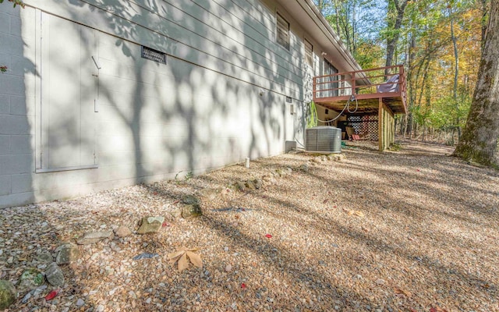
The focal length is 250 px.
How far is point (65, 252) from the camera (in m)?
1.80
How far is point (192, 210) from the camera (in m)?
2.69
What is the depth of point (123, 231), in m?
2.18
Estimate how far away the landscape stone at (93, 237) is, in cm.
201.0
